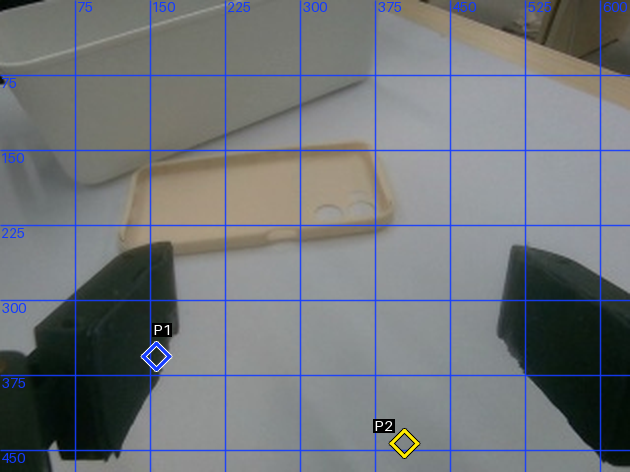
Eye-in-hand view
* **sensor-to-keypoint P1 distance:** 8.4 cm.
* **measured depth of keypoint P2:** 17.9 cm.
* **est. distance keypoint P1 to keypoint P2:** 13.3 cm.
